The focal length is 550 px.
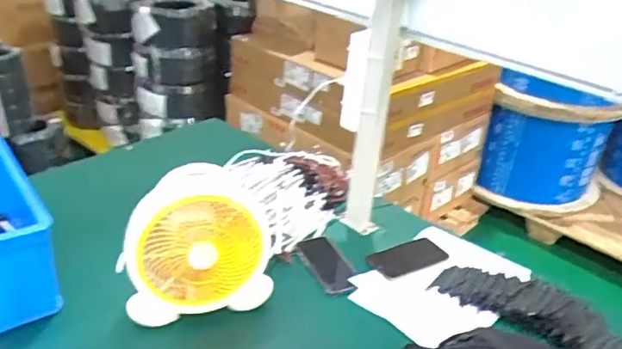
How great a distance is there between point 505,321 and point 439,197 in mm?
1344

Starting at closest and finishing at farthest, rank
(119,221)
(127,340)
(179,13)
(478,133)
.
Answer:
(127,340) → (119,221) → (179,13) → (478,133)

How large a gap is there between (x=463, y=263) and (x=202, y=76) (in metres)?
1.38

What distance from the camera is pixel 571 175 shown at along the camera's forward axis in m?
2.37

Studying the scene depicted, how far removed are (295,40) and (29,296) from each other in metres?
1.48

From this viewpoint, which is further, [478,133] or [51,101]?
[51,101]

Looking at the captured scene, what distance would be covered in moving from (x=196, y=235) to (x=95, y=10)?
73.07 inches

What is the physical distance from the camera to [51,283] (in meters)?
0.84

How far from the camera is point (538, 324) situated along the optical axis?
891 mm

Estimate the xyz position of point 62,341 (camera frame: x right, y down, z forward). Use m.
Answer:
(-0.382, 0.258, 0.848)

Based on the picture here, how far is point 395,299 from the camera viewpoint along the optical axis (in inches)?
37.49

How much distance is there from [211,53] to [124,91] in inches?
17.54

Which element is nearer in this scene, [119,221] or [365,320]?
[365,320]

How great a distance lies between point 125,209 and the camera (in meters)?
1.14

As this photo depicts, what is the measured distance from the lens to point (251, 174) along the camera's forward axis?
115.8 centimetres

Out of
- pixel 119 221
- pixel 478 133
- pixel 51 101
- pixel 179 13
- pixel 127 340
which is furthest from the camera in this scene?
pixel 51 101

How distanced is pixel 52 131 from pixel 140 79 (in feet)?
1.25

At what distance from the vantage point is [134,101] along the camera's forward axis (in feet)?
7.49

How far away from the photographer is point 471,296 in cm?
95.0

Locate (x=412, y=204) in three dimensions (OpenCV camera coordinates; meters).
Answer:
(0.389, 0.114, 2.120)

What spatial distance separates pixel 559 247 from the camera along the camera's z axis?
2217mm

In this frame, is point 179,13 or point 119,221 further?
point 179,13

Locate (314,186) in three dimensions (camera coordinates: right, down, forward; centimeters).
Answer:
(0.8, 2.5, 119.3)
